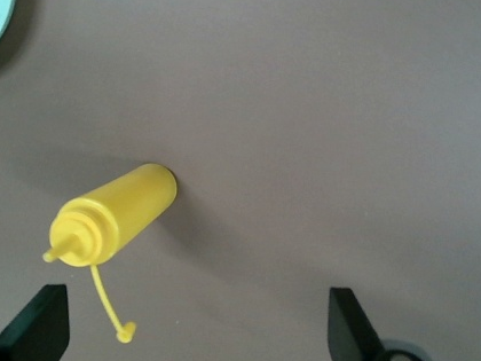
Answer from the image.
The yellow squeeze bottle at (117,213) sits 157 mm from the gripper's fingertips.
